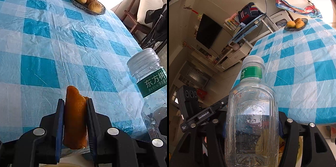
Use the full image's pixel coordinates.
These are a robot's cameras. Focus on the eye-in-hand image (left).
1. What's the z-distance of pixel (78, 6) from the camera? Roughly is fine.
That's 42 centimeters.
2. Compute the depth of pixel (92, 119) in camera coordinates. Roughly is fine.
It's about 10 centimeters away.
3. Work out how far the checked table seen at (25, 44) is from the camera's viewpoint. Roughly is fine.
It's 21 centimeters away.
4. I want to know how far the black bag seen at (164, 23) is from the camera. Roughly is fine.
Maybe 106 centimeters.
5. Please determine how far apart pixel (132, 111) and the checked table seen at (25, 44) are. Roughly is fine.
Estimated: 21 centimeters.
6. What's the camera's distance to pixel (15, 68)? Roughly is fine.
It's 18 centimeters away.
7. Say the depth of pixel (138, 104). Roughly is fine.
I'd say 26 centimeters.
8. If I drew a straight line from the black bag seen at (164, 23) to pixel (78, 6), how long would it be? Roughly is fine.
Straight line: 101 centimeters.
